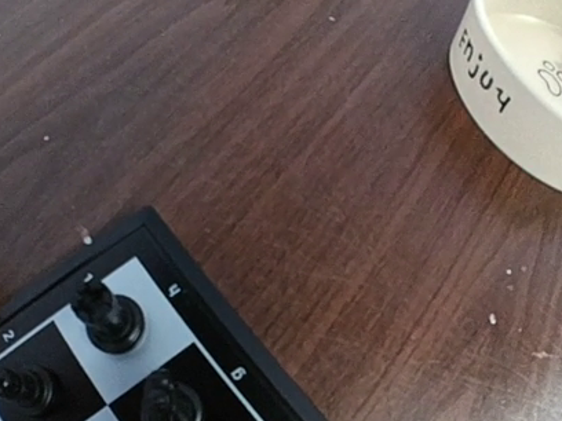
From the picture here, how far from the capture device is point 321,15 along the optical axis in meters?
0.225

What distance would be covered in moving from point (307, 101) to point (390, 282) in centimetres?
8.5

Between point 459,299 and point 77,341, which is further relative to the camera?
point 459,299

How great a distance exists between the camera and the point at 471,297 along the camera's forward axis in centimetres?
16.0

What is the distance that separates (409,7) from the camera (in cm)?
23.8

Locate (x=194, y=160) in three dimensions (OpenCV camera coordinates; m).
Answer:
(-0.033, -0.020, 0.176)

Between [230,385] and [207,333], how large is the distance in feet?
0.055

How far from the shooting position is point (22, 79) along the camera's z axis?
192 millimetres

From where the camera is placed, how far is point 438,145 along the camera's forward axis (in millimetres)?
191

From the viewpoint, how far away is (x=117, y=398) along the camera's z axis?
118 mm

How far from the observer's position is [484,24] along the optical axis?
0.177 meters

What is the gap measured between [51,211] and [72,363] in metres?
0.066

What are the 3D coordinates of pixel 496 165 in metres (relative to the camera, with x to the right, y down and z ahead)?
(0.095, -0.021, 0.190)

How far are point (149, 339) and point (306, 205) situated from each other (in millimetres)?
76

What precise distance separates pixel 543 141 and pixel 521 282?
0.195ft

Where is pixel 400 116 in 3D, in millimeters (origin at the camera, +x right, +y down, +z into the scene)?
(52, -42, 197)

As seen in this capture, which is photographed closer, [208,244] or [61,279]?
[61,279]

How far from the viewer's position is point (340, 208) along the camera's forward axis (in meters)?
0.172

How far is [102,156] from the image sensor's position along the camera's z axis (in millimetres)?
174

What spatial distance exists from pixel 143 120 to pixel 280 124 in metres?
0.056

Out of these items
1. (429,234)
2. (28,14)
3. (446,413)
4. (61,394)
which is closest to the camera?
(61,394)

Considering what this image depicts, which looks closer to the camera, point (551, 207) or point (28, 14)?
point (551, 207)

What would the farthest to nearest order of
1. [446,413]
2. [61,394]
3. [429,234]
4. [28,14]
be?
[28,14] > [429,234] > [446,413] > [61,394]
